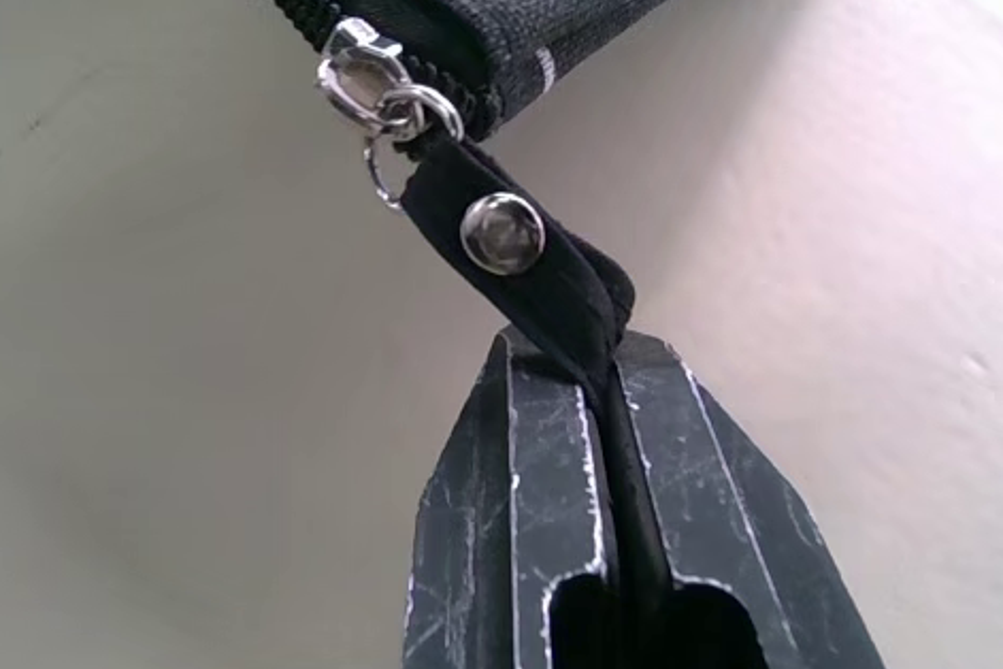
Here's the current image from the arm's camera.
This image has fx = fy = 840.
Query: distance camera the pull strap
In centimetres, please. A rough figure will do. Just the number.
Result: 8
Query: The pull strap length? In centimetres, please. A rough figure will do. Just the number.
Result: 3
